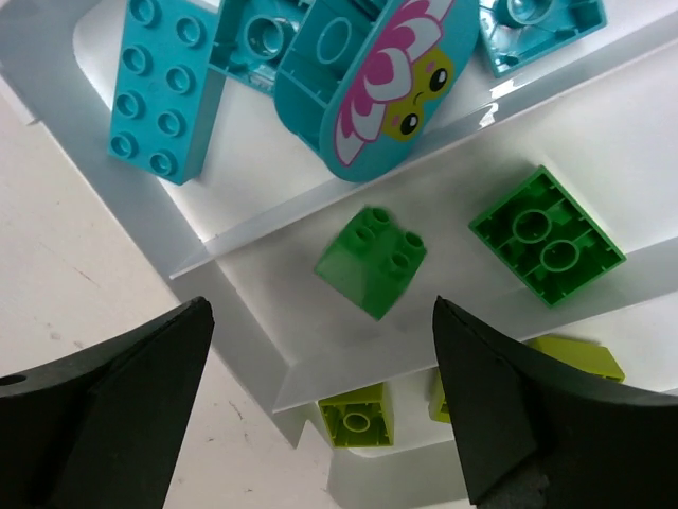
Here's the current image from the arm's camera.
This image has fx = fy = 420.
Edge to edge, how wide is the small green lego at column 372, row 260?
Answer: About 0.031 m
Give me the range from the camera to the small green lego at column 372, row 260.
Answer: About 0.148 m
